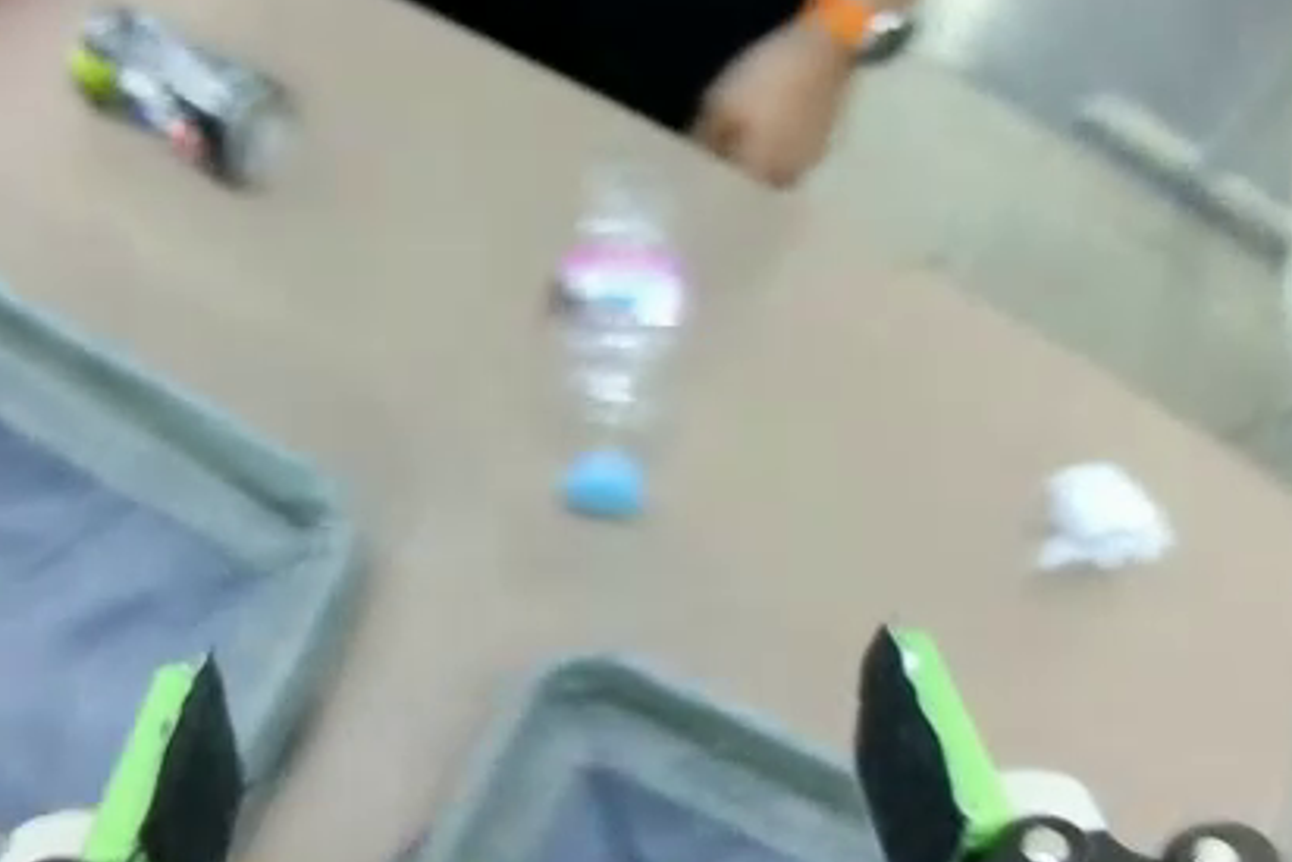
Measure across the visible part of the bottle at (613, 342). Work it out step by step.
Actual span ≈ 5.2 cm
Opposite edges: (562, 334), (670, 352)
Span in the image = √((670 - 562)² + (352 - 334)²) = 109 px
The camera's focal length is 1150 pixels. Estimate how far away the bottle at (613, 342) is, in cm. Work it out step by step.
Depth = focal length · actual span / span in the image = 1150 · 5.2 / 109 = 54.9 cm
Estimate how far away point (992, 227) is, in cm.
170.8
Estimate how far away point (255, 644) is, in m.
0.464
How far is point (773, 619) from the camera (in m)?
0.495
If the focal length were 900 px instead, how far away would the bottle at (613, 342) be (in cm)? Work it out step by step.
Depth = focal length · actual span / span in the image = 900 · 5.2 / 109 = 42.9 cm
